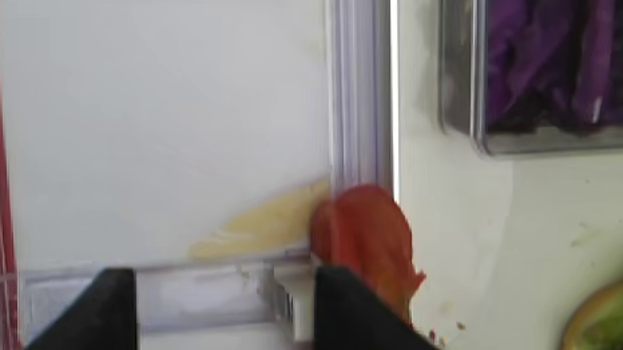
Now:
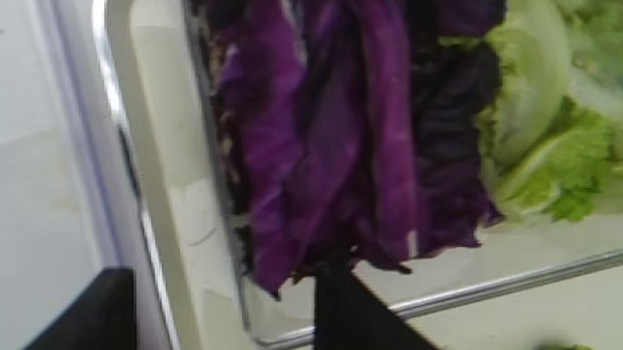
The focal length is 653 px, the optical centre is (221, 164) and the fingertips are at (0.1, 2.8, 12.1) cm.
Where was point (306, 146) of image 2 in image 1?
[531, 15]
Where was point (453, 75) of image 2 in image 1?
out of view
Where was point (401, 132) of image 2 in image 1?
[607, 15]
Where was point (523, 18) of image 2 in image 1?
out of view
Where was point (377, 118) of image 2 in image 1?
[593, 0]
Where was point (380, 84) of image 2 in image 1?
out of view
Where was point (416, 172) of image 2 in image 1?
[611, 51]
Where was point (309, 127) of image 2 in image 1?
[536, 1]
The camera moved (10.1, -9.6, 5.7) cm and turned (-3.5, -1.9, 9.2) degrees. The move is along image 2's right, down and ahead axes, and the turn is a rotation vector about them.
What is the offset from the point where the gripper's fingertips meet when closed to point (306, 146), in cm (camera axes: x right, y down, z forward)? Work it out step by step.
Same point in image 1: (531, 15)
Lens distortion: small
Corrected for the turn = (531, 15) rotated by (3.5, 1.9, -9.2) degrees = (532, -82)
Shift in y = -82 - 146 = -228 px
Pixels from centre = -82 - 164 = -246 px
Depth = (focal length · move down - pixels from centre · move ahead) / shift = (653 · (-9.6) - (-246) · 5.7) / (-228) = (-6268.8 - (-1402.2)) / (-228) = -4866.6 / (-228) = 21.3 cm
Right of the camera = (x - centre x) · depth / focal length = (306 - 221) · 21.3 / 653 = 2.8 cm
Down from the camera = (y - centre y) · depth / focal length = (146 - 164) · 21.3 / 653 = -0.6 cm
Offset = (right, down, depth) - fingertips = (2.8, -0.6, 21.3) - (0.1, 2.8, 12.1) = (2.7, -3.4, 9.2) cm
Would closing now pinch that exact spot? no
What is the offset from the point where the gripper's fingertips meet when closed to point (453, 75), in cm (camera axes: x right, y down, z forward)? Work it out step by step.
Same point in image 1: out of view, so can't triangulate
Depth by eye ≈ 22.4 cm
Right of the camera = (x - centre x) · depth / focal length = (453 - 221) · 22.4 / 653 = 8.0 cm
Down from the camera = (y - centre y) · depth / focal length = (75 - 164) · 22.4 / 653 = -3.1 cm
Offset = (right, down, depth) - fingertips = (8.0, -3.1, 22.4) - (0.1, 2.8, 12.1) = (7.9, -5.9, 10.3) cm
Would closing now pinch that exact spot? no
